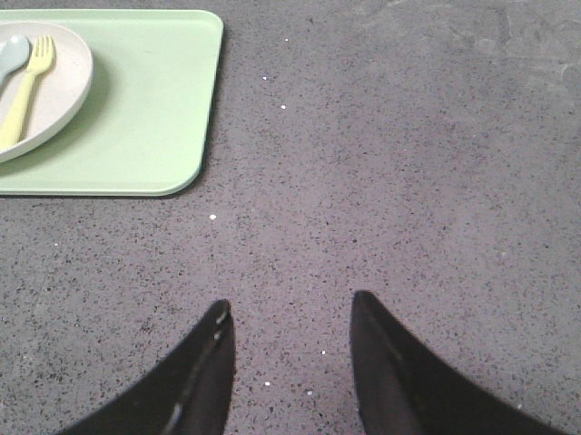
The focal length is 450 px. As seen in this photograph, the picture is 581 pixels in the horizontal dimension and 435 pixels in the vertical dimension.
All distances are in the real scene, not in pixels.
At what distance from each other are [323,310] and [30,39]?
0.442m

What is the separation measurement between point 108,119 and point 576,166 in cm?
43.1

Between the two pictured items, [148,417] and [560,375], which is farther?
[560,375]

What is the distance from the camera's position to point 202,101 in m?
0.447

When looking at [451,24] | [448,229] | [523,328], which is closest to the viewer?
[523,328]

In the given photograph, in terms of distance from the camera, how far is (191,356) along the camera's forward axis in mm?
84

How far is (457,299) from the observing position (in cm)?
32.5

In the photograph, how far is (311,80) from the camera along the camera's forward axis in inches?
18.43

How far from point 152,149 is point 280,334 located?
21.0 centimetres

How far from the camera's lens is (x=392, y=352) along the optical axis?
8.2 cm

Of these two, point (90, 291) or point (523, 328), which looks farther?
point (90, 291)

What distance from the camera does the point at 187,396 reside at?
71mm

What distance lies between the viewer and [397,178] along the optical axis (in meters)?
0.390

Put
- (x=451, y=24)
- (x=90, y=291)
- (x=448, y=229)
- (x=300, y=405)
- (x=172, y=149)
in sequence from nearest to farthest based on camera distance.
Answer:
(x=300, y=405) < (x=90, y=291) < (x=448, y=229) < (x=172, y=149) < (x=451, y=24)

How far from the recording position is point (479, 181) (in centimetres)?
38.7

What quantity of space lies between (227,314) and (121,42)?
19.11 inches

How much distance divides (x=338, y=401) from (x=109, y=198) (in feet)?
0.804

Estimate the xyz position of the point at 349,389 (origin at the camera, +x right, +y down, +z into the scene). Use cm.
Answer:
(4.0, 11.8, 29.1)

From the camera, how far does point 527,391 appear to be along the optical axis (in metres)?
0.288

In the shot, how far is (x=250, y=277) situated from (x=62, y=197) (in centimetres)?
18.1

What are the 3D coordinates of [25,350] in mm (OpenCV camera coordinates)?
(-179, 98, 308)

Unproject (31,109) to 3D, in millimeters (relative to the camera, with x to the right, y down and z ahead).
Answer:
(-253, -96, 444)

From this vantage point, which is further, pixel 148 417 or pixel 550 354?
pixel 550 354
